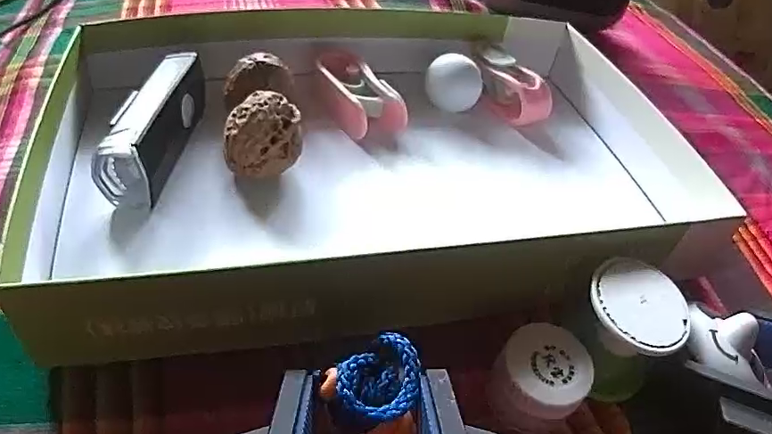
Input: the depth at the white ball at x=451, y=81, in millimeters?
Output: 231
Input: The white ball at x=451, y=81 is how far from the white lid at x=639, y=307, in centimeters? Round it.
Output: 13
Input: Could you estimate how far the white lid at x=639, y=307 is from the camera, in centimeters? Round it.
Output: 14
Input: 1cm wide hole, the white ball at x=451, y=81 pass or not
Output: No
